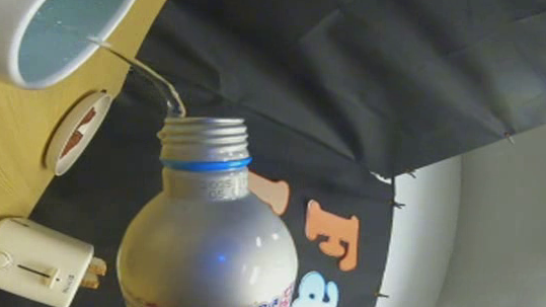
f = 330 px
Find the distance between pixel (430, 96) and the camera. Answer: 95.1 cm
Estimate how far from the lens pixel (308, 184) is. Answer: 107.8 cm
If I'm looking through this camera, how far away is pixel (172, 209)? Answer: 9.8 cm
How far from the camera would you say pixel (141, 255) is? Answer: 9.3 cm
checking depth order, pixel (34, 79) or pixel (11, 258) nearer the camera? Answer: pixel (34, 79)
